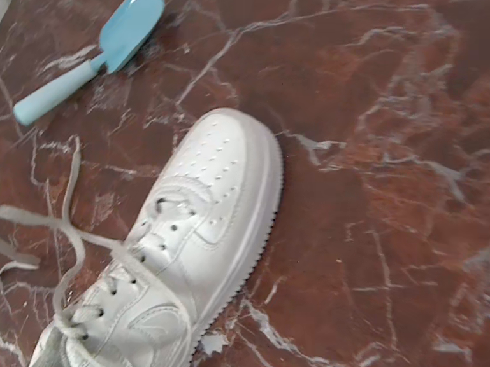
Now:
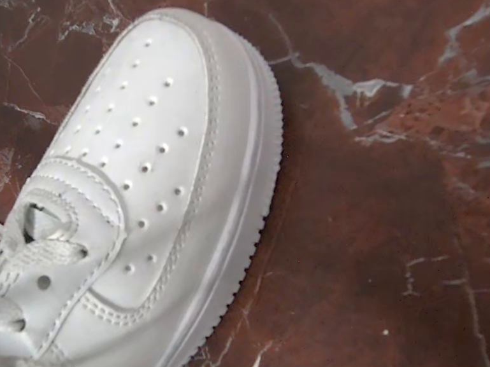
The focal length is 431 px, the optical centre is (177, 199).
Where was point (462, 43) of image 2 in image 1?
[366, 122]
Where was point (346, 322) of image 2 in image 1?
[319, 259]
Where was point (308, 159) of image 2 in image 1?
[296, 182]
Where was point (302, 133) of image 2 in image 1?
[293, 169]
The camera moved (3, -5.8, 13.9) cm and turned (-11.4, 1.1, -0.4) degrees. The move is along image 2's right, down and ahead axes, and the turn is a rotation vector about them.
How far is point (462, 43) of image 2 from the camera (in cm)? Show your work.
Same point in image 1: (366, 122)
Lens distortion: small, but non-square pixels can throw off triangulation
Depth by eye ≈ 14.2 cm
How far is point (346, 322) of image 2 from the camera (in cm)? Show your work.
Same point in image 1: (319, 259)
Lens distortion: small, but non-square pixels can throw off triangulation
Depth by eye ≈ 14.5 cm
